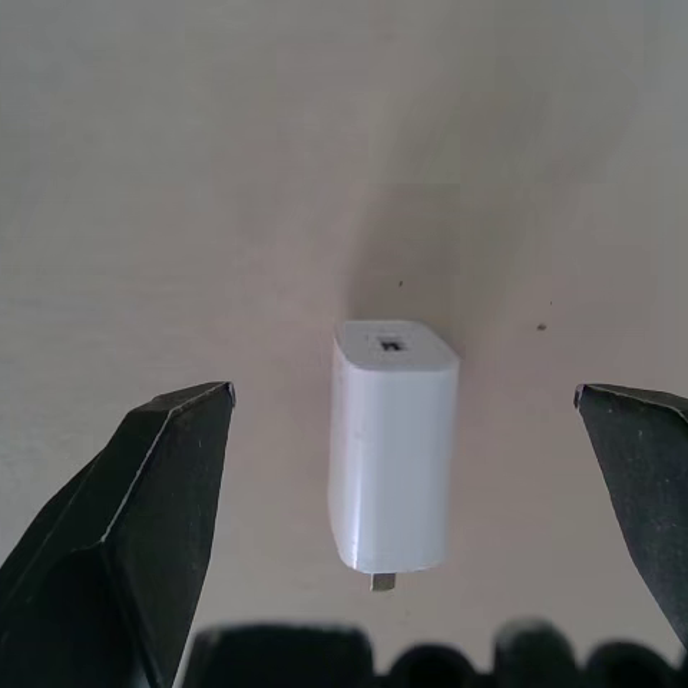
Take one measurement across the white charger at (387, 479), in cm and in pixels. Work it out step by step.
Actual size: about 5.8 cm
Endpoints: (381, 574), (399, 320)
Apparent size = sqrt((399 - 381)^2 + (574 - 320)^2) = 255 px
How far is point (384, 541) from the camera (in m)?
0.12
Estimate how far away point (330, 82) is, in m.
0.13
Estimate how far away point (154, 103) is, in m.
0.12
